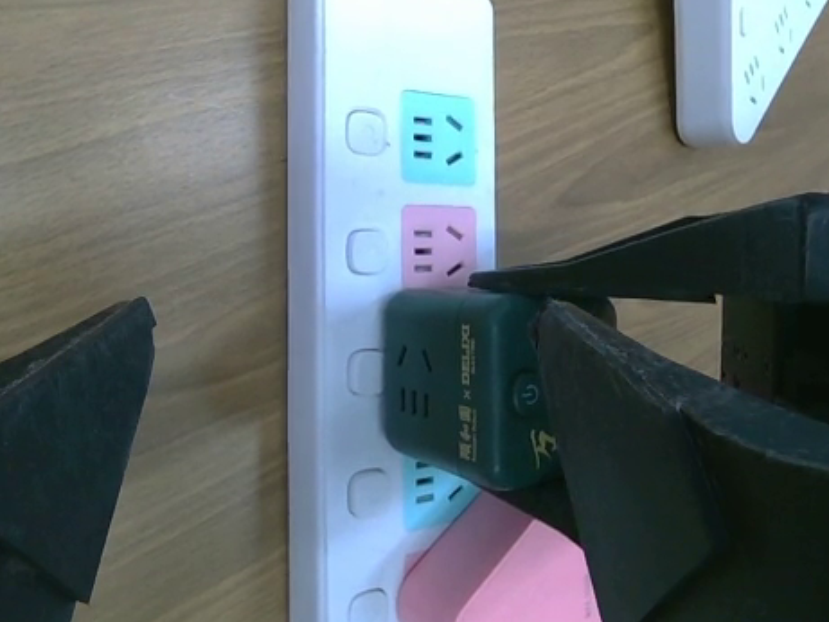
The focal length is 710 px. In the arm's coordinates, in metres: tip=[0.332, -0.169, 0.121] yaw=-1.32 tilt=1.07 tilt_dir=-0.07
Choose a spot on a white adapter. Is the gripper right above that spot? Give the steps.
White adapter: at (745, 0)
Spot straight below the gripper: (200, 309)
Gap right in the image ≈ 0.257 m
Gap up in the image ≈ 0.149 m
Image right, in the arm's axes = (cos(yaw), sin(yaw)) = (cos(-1.32), sin(-1.32)) = (0.248, -0.969)
Image up, in the arm's axes = (-sin(yaw), cos(yaw)) = (0.969, 0.248)
Move = gap right * image right + gap up * image up = 0.257 * (0.248, -0.969) + 0.149 * (0.969, 0.248) = (0.208, -0.212) m
Goal = tip + move = (0.332, -0.169) + (0.208, -0.212) = (0.540, -0.381) m
Distance to move = sqrt(0.208^2 + (-0.212)^2) = 0.297 m
Lined up (within 0.02 m)? 0.297 >= 0.02, so no
